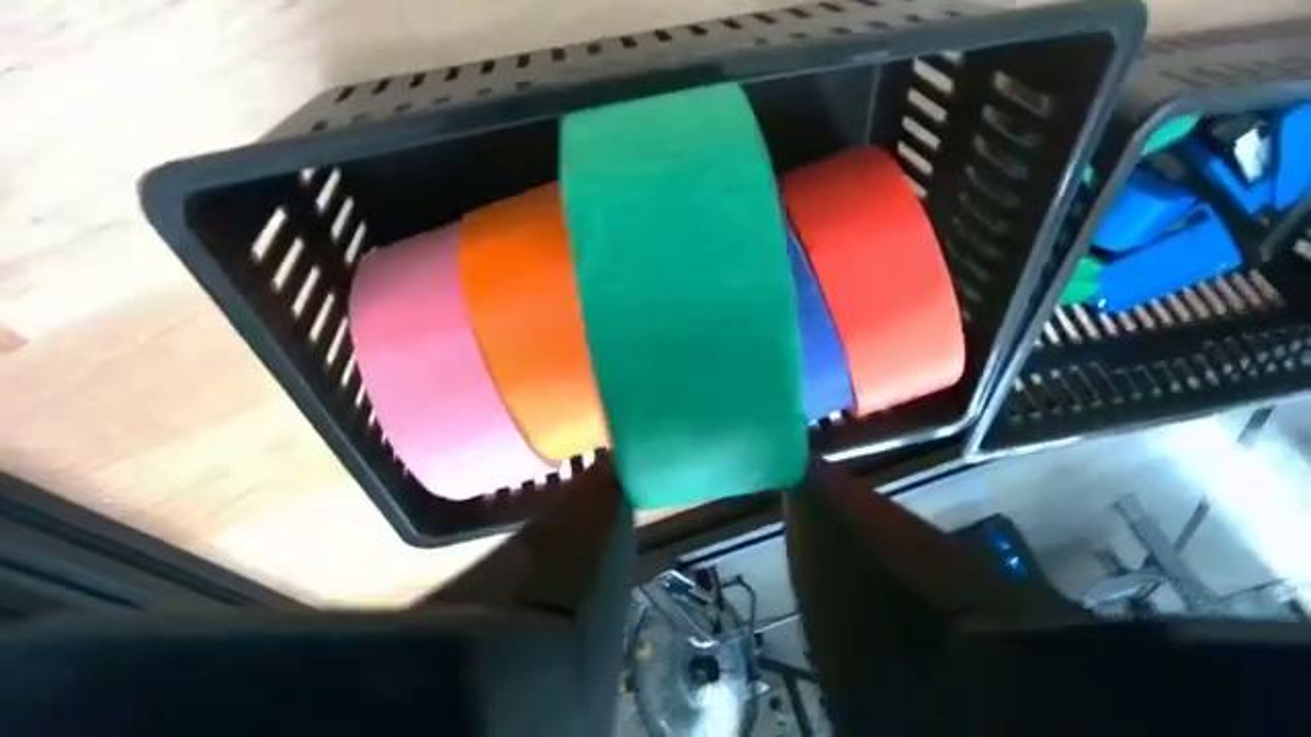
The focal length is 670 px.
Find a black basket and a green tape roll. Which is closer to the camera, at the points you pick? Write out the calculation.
Black basket: at (971, 84), depth ≈ 13.4 cm
Green tape roll: at (666, 175), depth ≈ 8.2 cm
Compare the depths: 8.2 < 13.4
Closer: green tape roll
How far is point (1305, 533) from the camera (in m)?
2.651
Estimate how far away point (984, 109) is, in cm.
13.3
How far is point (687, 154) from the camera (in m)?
0.083
